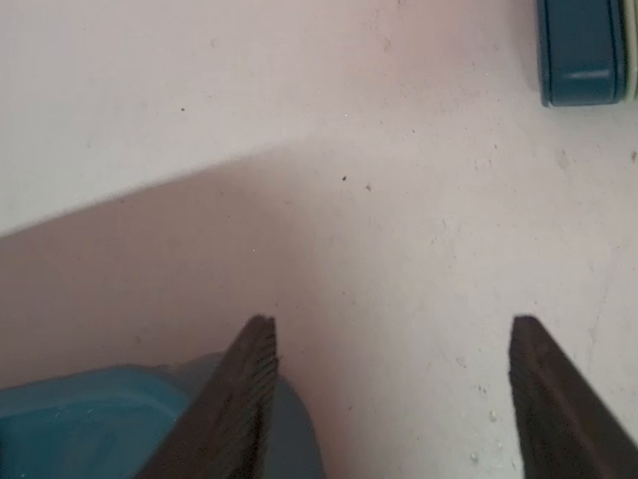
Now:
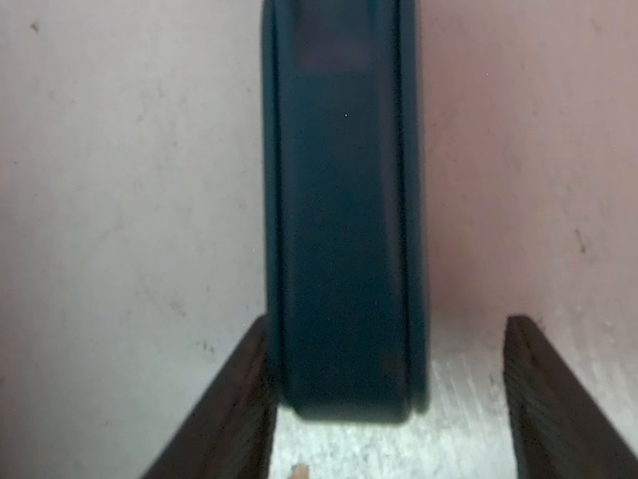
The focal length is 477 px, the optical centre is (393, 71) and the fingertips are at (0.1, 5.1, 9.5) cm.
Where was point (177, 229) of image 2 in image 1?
[458, 311]
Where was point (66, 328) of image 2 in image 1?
[390, 374]
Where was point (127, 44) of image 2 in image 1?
[423, 197]
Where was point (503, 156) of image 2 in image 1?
out of view
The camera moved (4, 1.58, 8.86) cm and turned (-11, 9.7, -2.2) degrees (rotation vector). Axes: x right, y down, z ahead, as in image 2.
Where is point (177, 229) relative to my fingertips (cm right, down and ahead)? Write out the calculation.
Match in image 1: (458, 311)
Lens distortion: small
With the camera's turn undone = (458, 311) rotated by (11, -9.7, 2.2) degrees = (368, 204)
Disparity in x = 368 - 177 = 191 px
Pixels from centre = 368 - 393 = -25 px
Depth = (focal length × move right - pixels from centre × move ahead) / disparity = (477 × 4 - (-25) × 8.86) / 191 = (1908 - (-221.5)) / 191 = 2129.5 / 191 = 11.1 cm
Right of the camera ≈ -5.0 cm
Down from the camera ≈ 3.4 cm
From the fingertips = (right, down, depth) - fingertips = (-5.0, 3.4, 11.1) - (0.1, 5.1, 9.5) = (-5.1, -1.7, 1.6) cm
Would the fingertips close on that exact spot? no
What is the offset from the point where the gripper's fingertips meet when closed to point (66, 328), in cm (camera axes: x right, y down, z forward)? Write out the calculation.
Match in image 1: (390, 374)
Lens distortion: small
With the camera's turn undone = (390, 374) rotated by (11, -9.7, 2.2) degrees = (303, 260)
Disparity in x = 303 - 66 = 237 px
Pixels from centre = 303 - 393 = -90 px
Depth = (focal length × move right - pixels from centre × move ahead) / disparity = (477 × 4 - (-90) × 8.86) / 237 = (1908 - (-797.4)) / 237 = 2705.4 / 237 = 11.4 cm
Right of the camera ≈ -7.8 cm
Down from the camera ≈ 5.7 cm
From the fingertips = (right, down, depth) - fingertips = (-7.8, 5.7, 11.4) - (0.1, 5.1, 9.5) = (-7.9, 0.6, 1.9) cm
Would the fingertips close on that exact spot? no
